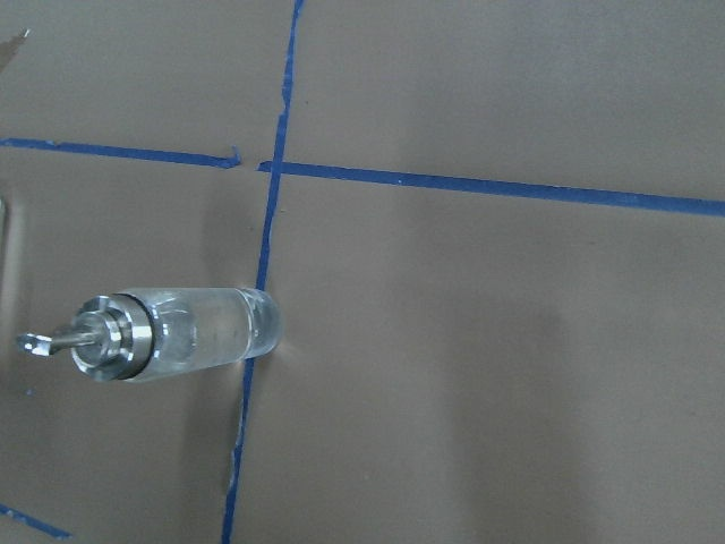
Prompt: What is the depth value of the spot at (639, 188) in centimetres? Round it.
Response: 36 cm

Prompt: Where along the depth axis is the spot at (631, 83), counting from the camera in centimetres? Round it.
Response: 37 cm

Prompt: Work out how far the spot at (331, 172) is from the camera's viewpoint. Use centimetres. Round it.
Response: 44 cm

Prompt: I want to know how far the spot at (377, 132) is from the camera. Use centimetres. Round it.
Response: 43 cm

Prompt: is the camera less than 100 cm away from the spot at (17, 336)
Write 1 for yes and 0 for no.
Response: 1

